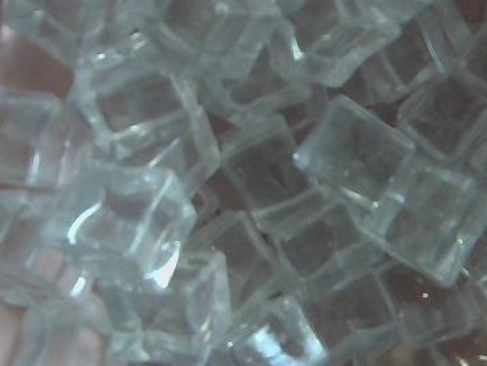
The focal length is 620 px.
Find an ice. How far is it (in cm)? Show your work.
Position in the image: (12, 137)
Endpoints: (12, 184), (23, 92)
Size in the image = √((23 - 12)² + (184 - 92)²) = 93 px
Real size ≈ 2.0 cm
Depth = focal length × real size / size in the image = 620 × 2.0 / 93 = 13.3 cm
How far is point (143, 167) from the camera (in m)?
0.14
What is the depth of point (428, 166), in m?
0.16
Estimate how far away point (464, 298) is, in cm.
16.2
